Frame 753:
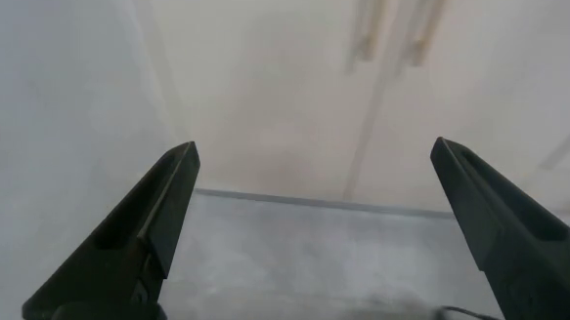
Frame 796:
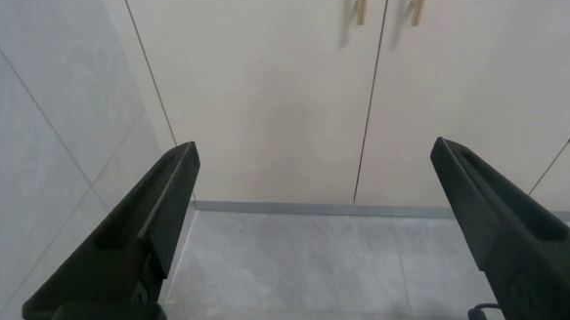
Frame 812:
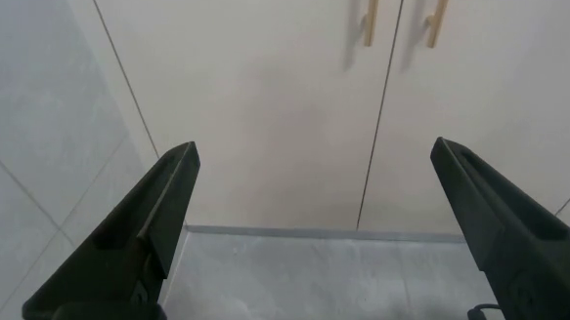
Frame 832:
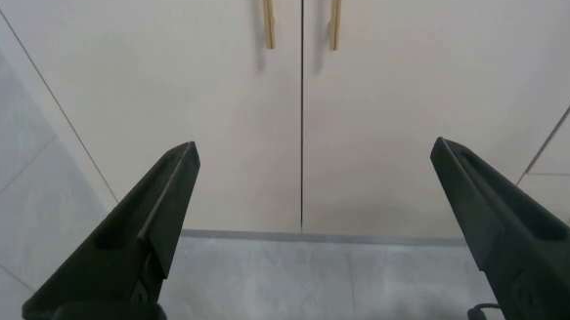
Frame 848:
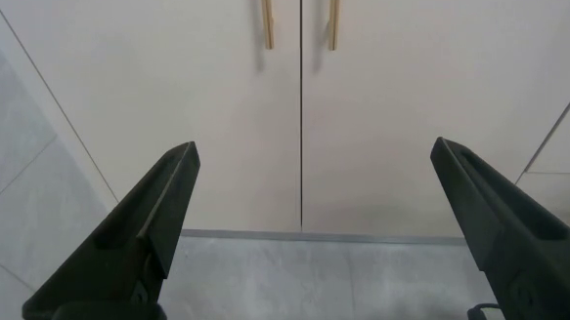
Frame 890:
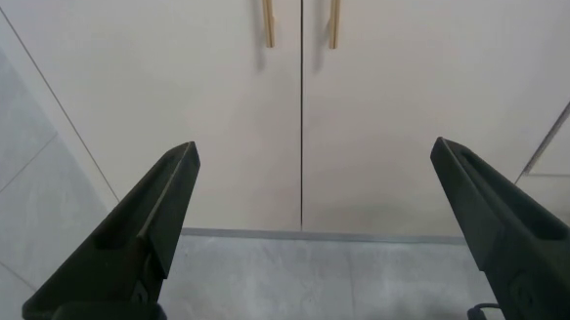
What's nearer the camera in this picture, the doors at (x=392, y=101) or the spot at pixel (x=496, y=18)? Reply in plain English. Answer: In the depth comparison of the doors at (x=392, y=101) and the spot at pixel (x=496, y=18), the closer one is the spot at pixel (x=496, y=18).
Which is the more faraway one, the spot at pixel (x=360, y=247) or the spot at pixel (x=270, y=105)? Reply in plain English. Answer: In terms of distance to the camera, between the spot at pixel (x=360, y=247) and the spot at pixel (x=270, y=105) the larger belongs to the spot at pixel (x=360, y=247).
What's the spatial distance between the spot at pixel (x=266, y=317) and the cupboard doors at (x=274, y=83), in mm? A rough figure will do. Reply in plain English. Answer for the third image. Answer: The real-world distance between the spot at pixel (x=266, y=317) and the cupboard doors at (x=274, y=83) is approximately 503 millimetres.
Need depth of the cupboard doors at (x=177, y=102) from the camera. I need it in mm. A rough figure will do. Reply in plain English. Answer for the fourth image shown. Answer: The cupboard doors at (x=177, y=102) are at a depth of 500 millimetres.
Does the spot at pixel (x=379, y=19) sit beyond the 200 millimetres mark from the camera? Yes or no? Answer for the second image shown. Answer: yes
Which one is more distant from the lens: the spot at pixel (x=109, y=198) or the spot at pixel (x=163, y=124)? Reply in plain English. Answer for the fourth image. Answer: Of the spot at pixel (x=109, y=198) and the spot at pixel (x=163, y=124), the one with the larger depth is the spot at pixel (x=109, y=198).
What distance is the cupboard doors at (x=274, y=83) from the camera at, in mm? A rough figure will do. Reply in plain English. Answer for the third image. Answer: The range from the camera to the cupboard doors at (x=274, y=83) is 481 millimetres.
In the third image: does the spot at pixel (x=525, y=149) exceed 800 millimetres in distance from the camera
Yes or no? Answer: no
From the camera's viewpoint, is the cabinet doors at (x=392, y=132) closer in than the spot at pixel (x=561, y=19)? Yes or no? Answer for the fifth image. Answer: no
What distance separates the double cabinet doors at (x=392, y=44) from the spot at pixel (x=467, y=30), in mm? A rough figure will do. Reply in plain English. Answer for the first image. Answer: The estimated distance from the spot at pixel (x=467, y=30) to the double cabinet doors at (x=392, y=44) is 112 millimetres.
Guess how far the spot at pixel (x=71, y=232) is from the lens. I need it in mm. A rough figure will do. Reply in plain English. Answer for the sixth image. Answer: The camera depth at the spot at pixel (x=71, y=232) is 588 millimetres.
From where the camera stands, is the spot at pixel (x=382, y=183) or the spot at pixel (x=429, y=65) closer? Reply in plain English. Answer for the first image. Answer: Of the spot at pixel (x=382, y=183) and the spot at pixel (x=429, y=65), the camera is closer to the spot at pixel (x=429, y=65).
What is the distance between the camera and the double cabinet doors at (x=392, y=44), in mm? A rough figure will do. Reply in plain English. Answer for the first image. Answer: The double cabinet doors at (x=392, y=44) lie at roughly 509 millimetres from the camera.
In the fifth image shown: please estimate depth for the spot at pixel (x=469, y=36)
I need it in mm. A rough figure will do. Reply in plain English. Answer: The spot at pixel (x=469, y=36) has a depth from the camera of 409 millimetres.
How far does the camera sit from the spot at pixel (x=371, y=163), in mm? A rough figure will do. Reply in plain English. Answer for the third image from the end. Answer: The spot at pixel (x=371, y=163) is at a depth of 566 millimetres.
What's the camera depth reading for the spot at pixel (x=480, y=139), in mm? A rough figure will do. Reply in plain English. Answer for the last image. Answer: The photo places the spot at pixel (x=480, y=139) at a depth of 521 millimetres.
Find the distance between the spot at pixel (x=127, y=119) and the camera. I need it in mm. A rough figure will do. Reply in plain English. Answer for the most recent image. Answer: Measured from the camera, the spot at pixel (x=127, y=119) is 529 millimetres away.
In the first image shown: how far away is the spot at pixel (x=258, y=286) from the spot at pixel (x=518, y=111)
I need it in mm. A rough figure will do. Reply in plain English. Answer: The actual distance between the spot at pixel (x=518, y=111) and the spot at pixel (x=258, y=286) is close to 692 millimetres.
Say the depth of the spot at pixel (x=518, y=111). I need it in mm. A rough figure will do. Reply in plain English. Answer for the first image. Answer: Along the camera's viewing axis, the spot at pixel (x=518, y=111) is 587 millimetres out.
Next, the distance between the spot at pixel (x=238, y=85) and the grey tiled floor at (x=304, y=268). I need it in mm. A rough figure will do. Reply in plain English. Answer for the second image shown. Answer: The actual distance between the spot at pixel (x=238, y=85) and the grey tiled floor at (x=304, y=268) is close to 464 millimetres.
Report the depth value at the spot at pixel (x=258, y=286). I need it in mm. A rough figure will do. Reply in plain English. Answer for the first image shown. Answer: In camera coordinates, the spot at pixel (x=258, y=286) has a depth of 807 millimetres.
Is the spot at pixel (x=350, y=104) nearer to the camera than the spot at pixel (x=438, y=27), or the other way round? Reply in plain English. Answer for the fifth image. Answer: The spot at pixel (x=438, y=27) and the spot at pixel (x=350, y=104) differ in depth, and the closer of them is the spot at pixel (x=438, y=27).
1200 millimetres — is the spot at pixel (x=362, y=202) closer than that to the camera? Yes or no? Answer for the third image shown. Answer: yes
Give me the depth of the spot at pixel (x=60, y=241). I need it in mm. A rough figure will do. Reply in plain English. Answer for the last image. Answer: Measured from the camera, the spot at pixel (x=60, y=241) is 564 millimetres away.
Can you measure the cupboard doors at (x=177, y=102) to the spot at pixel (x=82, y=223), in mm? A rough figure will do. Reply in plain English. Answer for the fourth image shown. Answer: The real-world distance between the cupboard doors at (x=177, y=102) and the spot at pixel (x=82, y=223) is approximately 326 millimetres.
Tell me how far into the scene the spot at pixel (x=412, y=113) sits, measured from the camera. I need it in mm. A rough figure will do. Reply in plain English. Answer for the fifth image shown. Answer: The camera sees the spot at pixel (x=412, y=113) at a depth of 495 millimetres.
